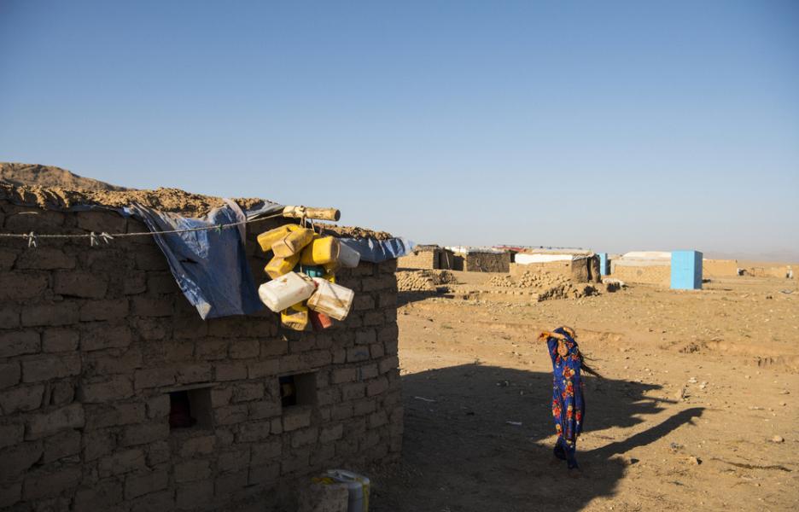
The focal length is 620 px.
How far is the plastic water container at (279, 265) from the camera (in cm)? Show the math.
Edge pixels: (264, 267), (295, 266)
Actual size ≈ 24.1 cm
Size in the image = √((295 - 264)² + (267 - 266)²) = 31 px
Depth = focal length · actual size / size in the image = 620 · 24.1 / 31 = 482.0 cm
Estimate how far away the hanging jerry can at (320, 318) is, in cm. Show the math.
Edge pixels: (310, 318), (333, 325)
Actual size ≈ 19.8 cm
Size in the image = √((333 - 310)² + (325 - 318)²) = 24 px
Depth = focal length · actual size / size in the image = 620 · 19.8 / 24 = 511.5 cm
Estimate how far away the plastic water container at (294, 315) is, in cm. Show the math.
Edge pixels: (279, 316), (309, 316)
Actual size ≈ 22.2 cm
Size in the image = 309 - 279 = 30 px
Depth = focal length · actual size / size in the image = 620 · 22.2 / 30 = 458.8 cm
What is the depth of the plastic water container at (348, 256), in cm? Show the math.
Edge pixels: (341, 240), (341, 266)
Actual size ≈ 21.1 cm
Size in the image = 266 - 240 = 26 px
Depth = focal length · actual size / size in the image = 620 · 21.1 / 26 = 503.2 cm
